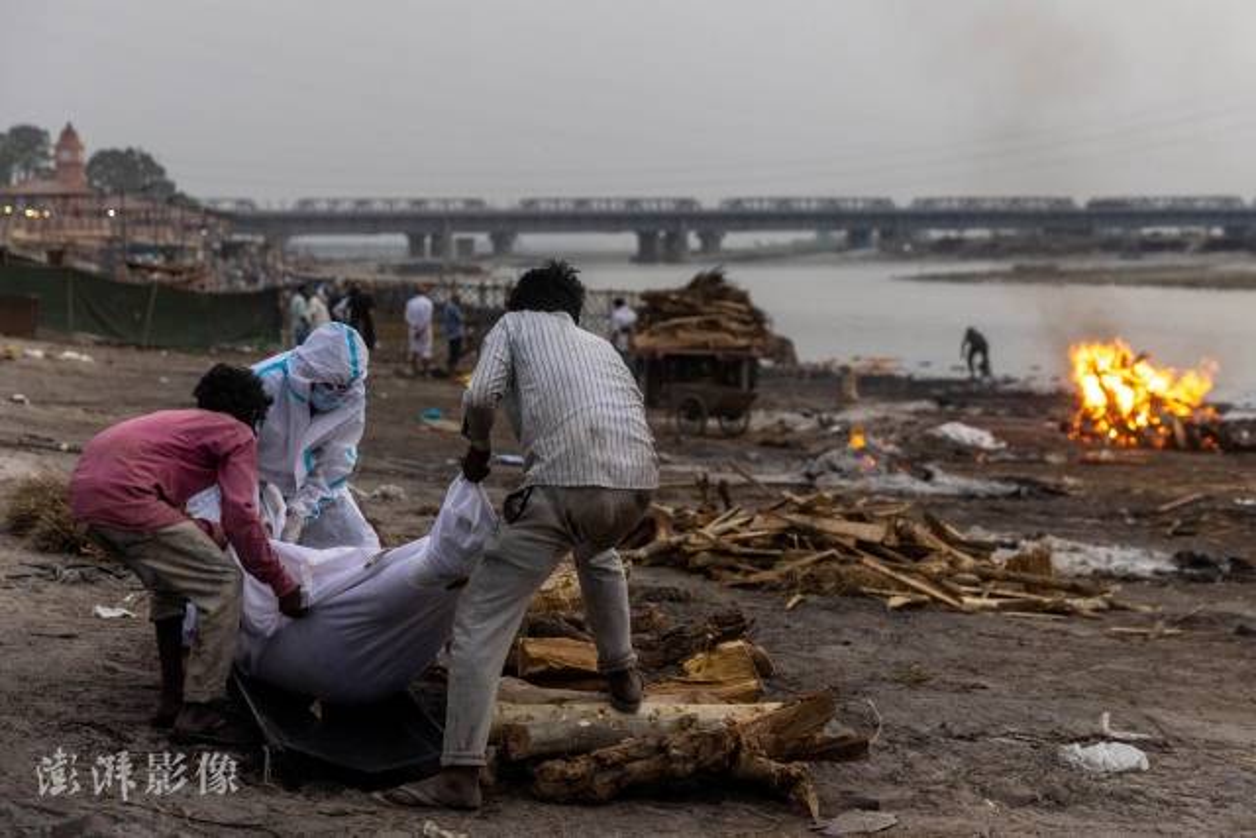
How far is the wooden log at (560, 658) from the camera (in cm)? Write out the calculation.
Edge pixels: (513, 659), (596, 655)
Actual size ~ 37.1 cm
Apparent size = sqrt((596 - 513)**2 + (659 - 655)**2) = 83 px
Focal length ~ 1550 px
Distance = focal length * actual size / apparent size = 1550 * 37.1 / 83 = 692.8 cm
